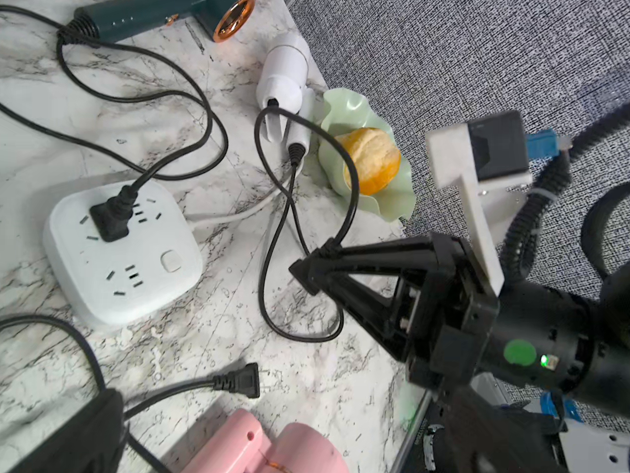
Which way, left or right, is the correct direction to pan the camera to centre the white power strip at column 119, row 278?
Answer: Left
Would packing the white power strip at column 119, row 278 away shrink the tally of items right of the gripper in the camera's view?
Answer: No
